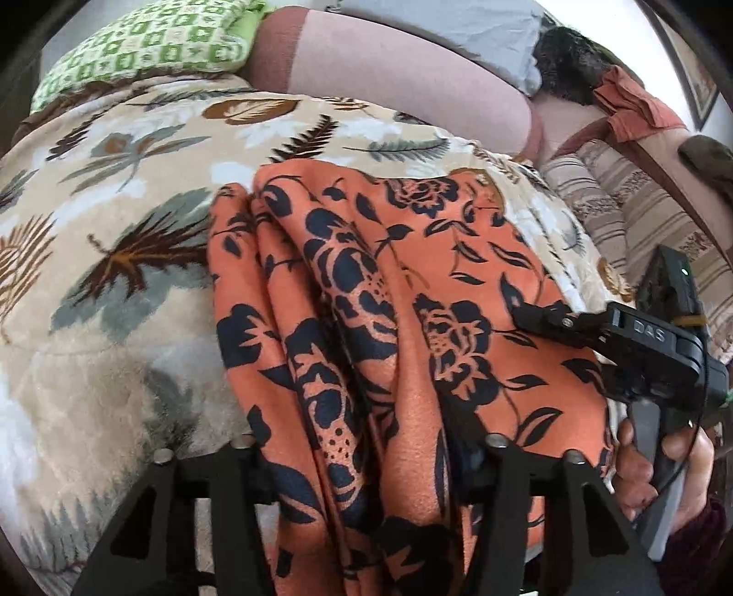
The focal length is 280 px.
I wonder if the point at 205,386 is further away from the camera than the pinkish bolster @ 390,87. Return a boolean. -> false
I wonder if the orange garment @ 390,274 is further away from the camera than the point at 597,308. Return a boolean. -> false
I wonder if the point at 195,396 is further away from the camera than the point at 512,471. Return a boolean. -> true
